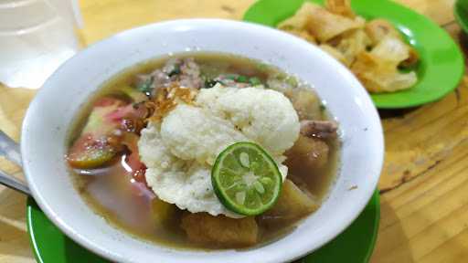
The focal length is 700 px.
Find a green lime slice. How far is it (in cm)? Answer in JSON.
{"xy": [246, 179], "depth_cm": 32.1}
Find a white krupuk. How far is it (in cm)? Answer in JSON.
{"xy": [209, 137], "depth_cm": 33.9}
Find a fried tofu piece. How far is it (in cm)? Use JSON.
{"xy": [220, 230], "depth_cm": 32.7}
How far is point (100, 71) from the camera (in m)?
0.41
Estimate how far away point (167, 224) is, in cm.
35.0
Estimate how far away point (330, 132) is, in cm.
38.8
